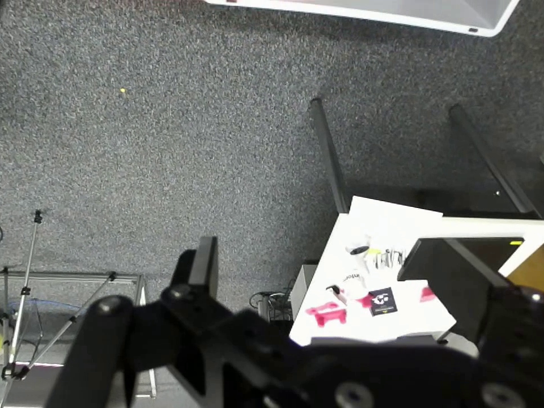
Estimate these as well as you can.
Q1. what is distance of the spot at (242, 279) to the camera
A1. approx. 2.82 metres

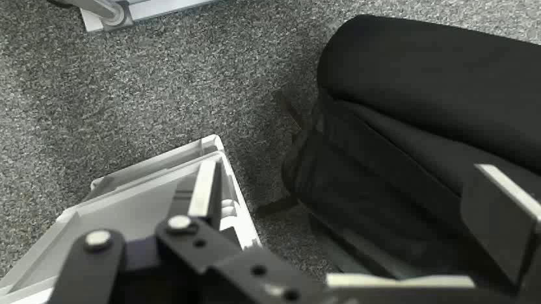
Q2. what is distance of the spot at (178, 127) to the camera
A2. approx. 1.29 metres

